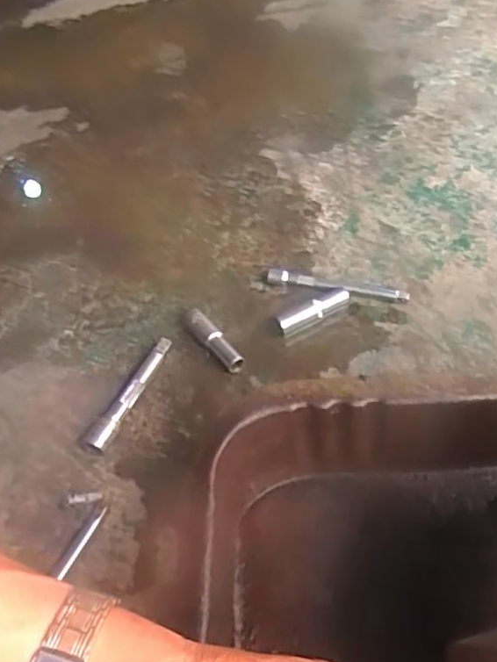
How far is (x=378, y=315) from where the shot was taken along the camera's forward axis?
584 millimetres

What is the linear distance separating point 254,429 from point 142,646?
0.185 m

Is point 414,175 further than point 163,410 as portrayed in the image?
Yes

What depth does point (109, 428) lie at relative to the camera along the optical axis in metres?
0.519

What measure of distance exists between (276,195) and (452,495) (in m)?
0.428

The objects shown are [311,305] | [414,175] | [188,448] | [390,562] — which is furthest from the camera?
[414,175]

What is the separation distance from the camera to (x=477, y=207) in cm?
66.8

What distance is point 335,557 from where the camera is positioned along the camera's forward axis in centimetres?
44.9

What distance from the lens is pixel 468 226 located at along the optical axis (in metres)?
0.649

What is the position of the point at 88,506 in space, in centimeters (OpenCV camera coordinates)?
(-12.8, 14.2, 49.7)

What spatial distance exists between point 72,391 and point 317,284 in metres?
0.263

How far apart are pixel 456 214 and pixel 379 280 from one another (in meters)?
0.144

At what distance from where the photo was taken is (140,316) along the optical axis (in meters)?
0.627

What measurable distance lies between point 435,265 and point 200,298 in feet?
0.845

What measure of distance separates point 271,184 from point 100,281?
0.245 meters

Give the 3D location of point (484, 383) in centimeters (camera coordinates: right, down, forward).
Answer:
(16.6, 3.7, 39.5)

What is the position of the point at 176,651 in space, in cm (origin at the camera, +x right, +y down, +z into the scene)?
(-2.9, 13.4, 25.4)

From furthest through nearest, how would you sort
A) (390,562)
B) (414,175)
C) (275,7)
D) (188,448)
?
1. (275,7)
2. (414,175)
3. (188,448)
4. (390,562)

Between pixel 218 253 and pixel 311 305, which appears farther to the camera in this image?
pixel 218 253

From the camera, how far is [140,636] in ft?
0.839

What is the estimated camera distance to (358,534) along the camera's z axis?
45.5 cm

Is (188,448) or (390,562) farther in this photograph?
(188,448)

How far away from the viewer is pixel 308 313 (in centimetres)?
58.3
